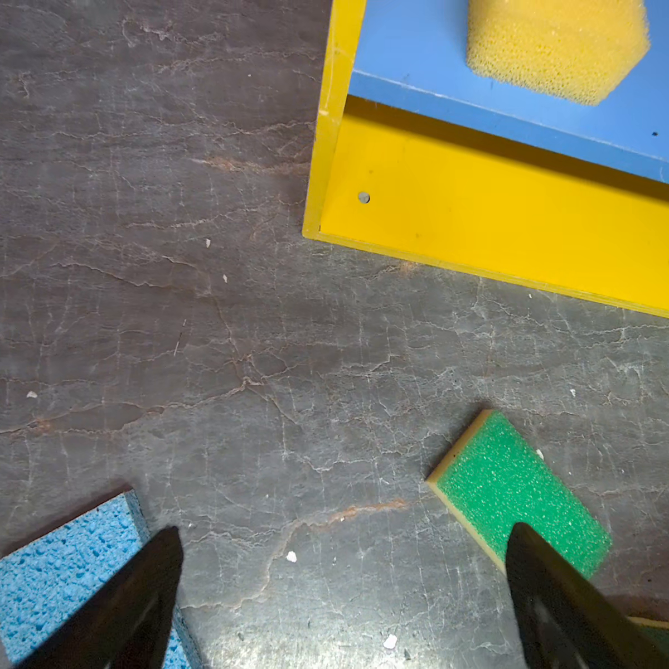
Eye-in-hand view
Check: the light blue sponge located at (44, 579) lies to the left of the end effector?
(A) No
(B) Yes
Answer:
B
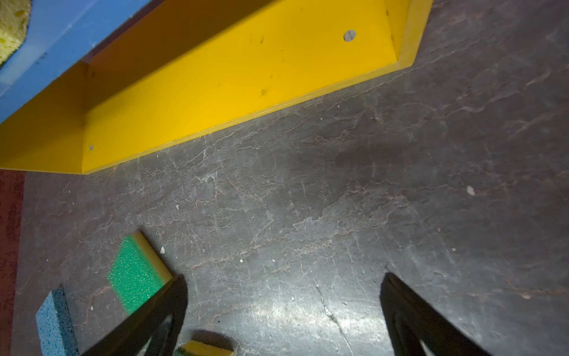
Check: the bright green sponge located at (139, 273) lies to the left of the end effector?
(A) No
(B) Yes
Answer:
B
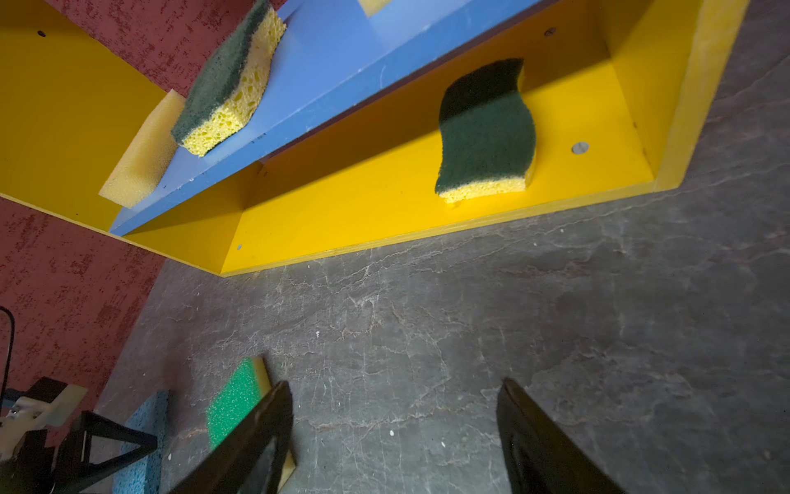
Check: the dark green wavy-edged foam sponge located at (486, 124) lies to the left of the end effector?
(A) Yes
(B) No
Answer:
B
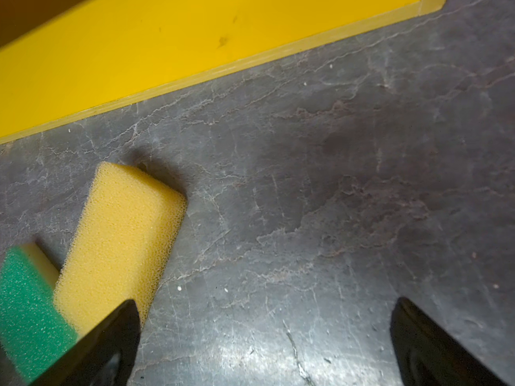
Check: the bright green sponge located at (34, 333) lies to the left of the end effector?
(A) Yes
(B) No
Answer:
A
